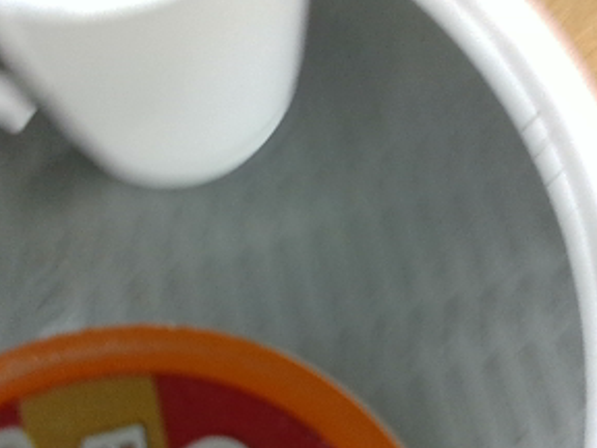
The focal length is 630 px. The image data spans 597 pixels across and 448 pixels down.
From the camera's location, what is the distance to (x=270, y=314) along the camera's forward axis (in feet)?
0.544

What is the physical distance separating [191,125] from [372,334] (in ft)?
0.229

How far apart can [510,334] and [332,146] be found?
0.070 m

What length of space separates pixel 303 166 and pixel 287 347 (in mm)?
50

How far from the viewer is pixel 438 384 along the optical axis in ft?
0.527

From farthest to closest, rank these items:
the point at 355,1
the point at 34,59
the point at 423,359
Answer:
the point at 355,1 > the point at 423,359 > the point at 34,59

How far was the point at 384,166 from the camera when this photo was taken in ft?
0.585

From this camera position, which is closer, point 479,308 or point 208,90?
point 208,90

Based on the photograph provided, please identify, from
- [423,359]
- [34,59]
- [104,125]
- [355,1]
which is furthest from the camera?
[355,1]

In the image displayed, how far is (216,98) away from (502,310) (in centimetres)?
9.2

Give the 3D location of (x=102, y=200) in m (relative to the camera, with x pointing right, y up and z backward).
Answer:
(-0.053, 0.006, -0.174)

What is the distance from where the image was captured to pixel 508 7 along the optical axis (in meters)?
0.180

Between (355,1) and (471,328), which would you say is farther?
(355,1)

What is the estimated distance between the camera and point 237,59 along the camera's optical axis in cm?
12.7

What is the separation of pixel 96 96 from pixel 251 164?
0.059 meters

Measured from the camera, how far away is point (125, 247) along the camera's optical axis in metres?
0.170

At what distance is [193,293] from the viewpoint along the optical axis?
16.7cm

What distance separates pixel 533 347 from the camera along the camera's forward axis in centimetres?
16.3

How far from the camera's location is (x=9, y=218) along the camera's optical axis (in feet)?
0.564

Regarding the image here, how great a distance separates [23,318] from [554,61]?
0.157 metres

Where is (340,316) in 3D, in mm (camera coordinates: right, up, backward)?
(11, -24, -166)

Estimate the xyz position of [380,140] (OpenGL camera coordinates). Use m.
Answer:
(0.023, 0.024, -0.181)

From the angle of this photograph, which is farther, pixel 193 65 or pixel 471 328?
pixel 471 328
